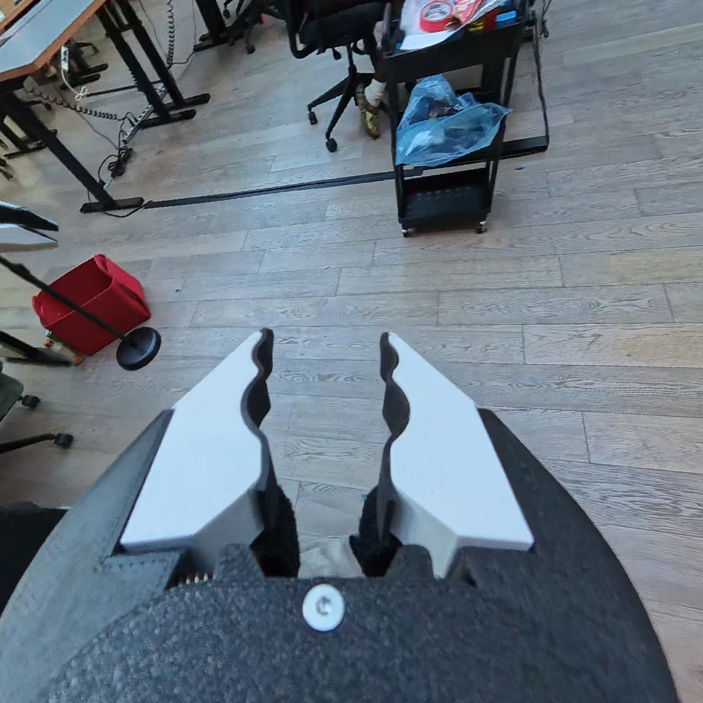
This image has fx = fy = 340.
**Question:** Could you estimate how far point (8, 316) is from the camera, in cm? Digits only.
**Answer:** 211.3

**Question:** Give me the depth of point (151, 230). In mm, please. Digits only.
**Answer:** 2215

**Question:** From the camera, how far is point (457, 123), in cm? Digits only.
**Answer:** 126.6

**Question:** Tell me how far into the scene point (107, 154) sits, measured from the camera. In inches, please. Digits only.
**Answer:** 115.0

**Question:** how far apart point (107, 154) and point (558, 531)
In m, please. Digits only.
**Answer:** 3.964

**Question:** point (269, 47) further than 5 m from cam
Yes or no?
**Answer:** No.

